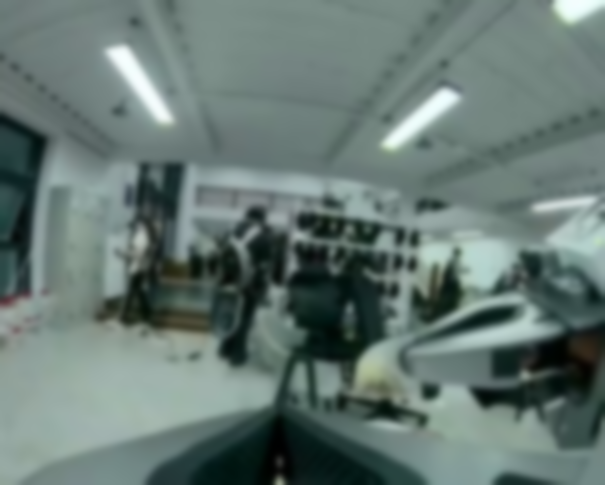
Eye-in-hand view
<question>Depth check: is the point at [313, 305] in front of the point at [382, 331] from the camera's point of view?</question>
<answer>no</answer>
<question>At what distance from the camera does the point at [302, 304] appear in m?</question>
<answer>The point at [302, 304] sits about 2.15 m away.</answer>
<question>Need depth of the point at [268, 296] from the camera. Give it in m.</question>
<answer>It's about 2.19 m away.</answer>
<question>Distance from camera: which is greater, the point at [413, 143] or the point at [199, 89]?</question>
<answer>That would be the point at [413, 143].</answer>
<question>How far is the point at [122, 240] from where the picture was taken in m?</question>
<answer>3.55 m from the camera.</answer>
